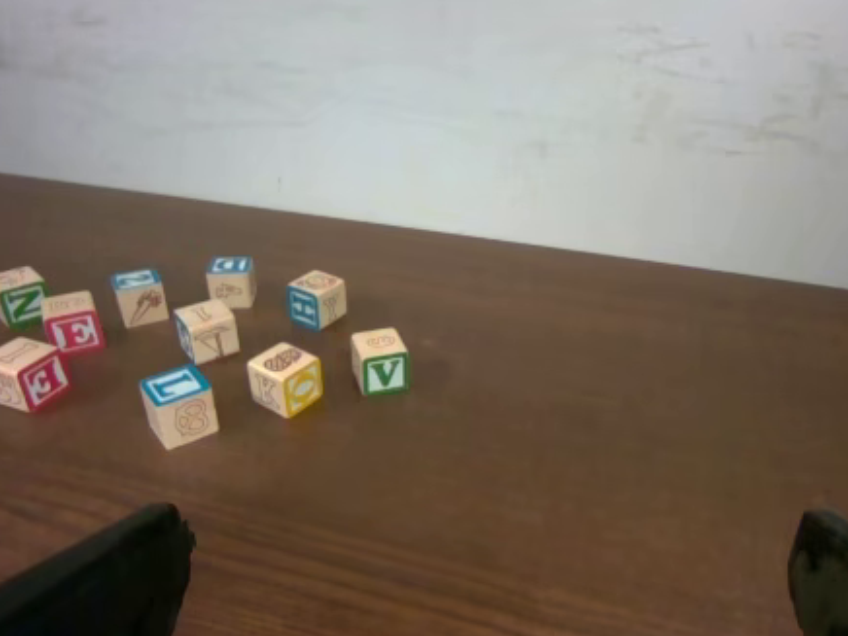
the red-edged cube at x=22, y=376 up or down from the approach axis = Down
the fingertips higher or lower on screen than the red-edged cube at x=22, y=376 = Lower
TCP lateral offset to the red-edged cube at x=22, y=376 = Left: 27 cm
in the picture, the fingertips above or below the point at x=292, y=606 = Above
